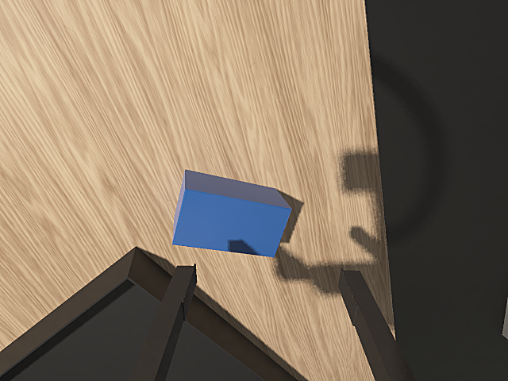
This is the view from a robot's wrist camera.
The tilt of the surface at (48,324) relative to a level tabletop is 90 deg.
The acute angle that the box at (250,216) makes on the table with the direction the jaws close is 16 deg.
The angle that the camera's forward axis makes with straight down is 25 deg.
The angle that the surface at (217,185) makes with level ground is 90 deg.
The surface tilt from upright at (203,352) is 90 deg.
